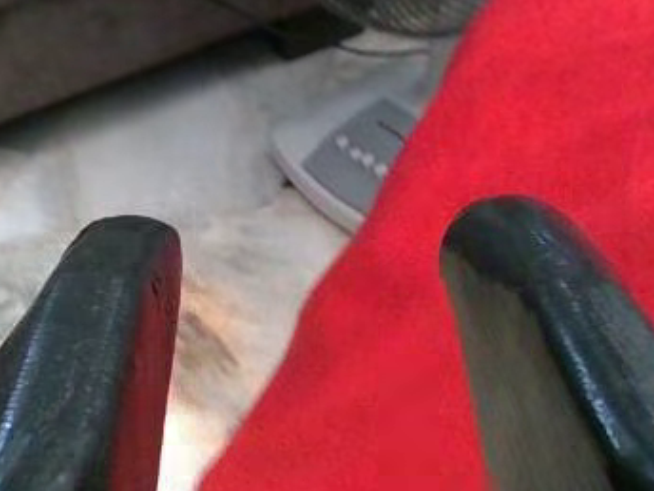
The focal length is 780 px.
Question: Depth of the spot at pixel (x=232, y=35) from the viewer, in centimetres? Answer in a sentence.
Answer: The z-distance from the camera to the spot at pixel (x=232, y=35) is 82.8 cm.

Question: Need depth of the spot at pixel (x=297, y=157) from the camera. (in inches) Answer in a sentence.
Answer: In camera coordinates, the spot at pixel (x=297, y=157) has a depth of 30.4 in.

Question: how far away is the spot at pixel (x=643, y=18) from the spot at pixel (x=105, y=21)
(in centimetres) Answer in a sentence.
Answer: The distance separating the spot at pixel (x=105, y=21) and the spot at pixel (x=643, y=18) is roughly 57.2 cm.

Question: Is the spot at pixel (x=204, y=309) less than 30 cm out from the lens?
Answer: no

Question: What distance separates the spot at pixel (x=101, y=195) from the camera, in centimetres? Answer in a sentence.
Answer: The camera is separated from the spot at pixel (x=101, y=195) by 78.8 cm.

